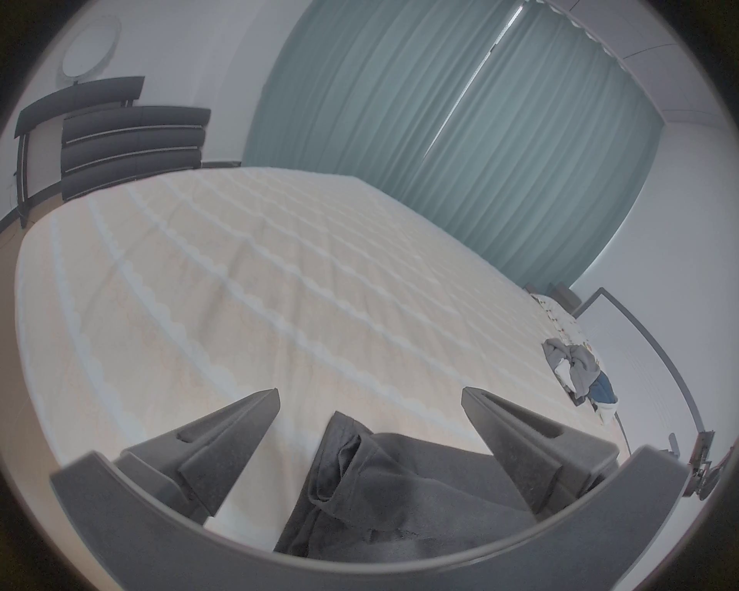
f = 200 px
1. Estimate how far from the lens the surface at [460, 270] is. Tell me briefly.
Close to 641 mm.
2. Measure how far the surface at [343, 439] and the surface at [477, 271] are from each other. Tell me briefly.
roughly 829 mm
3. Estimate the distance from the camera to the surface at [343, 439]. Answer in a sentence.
Its depth is about 132 mm.
